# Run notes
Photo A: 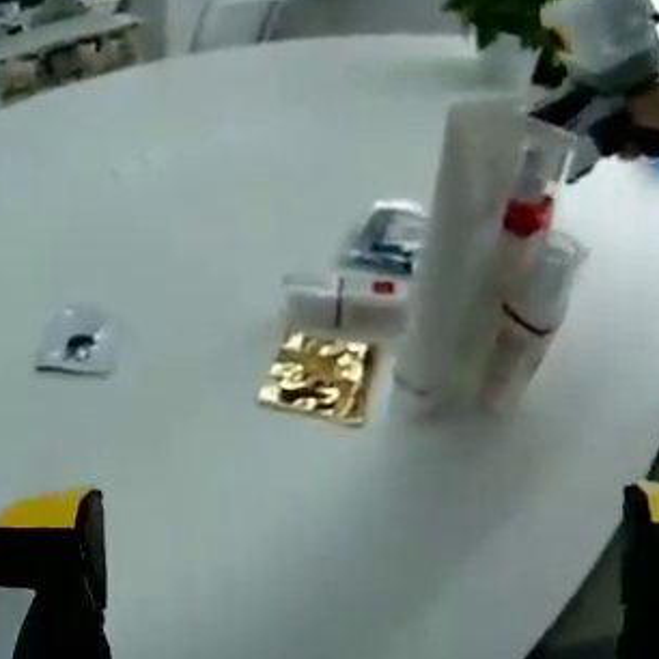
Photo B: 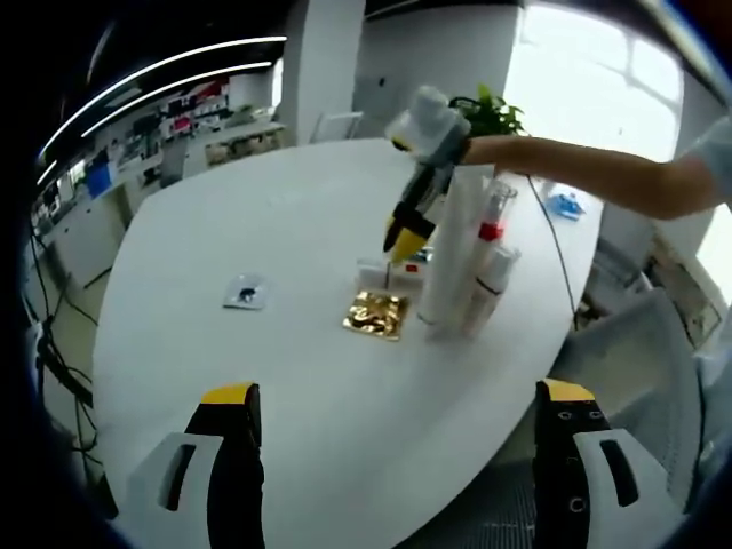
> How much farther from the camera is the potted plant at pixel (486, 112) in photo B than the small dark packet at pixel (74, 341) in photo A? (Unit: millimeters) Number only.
488
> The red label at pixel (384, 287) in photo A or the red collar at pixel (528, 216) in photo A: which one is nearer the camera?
red collar
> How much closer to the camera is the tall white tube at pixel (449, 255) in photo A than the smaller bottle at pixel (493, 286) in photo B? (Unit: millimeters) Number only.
29
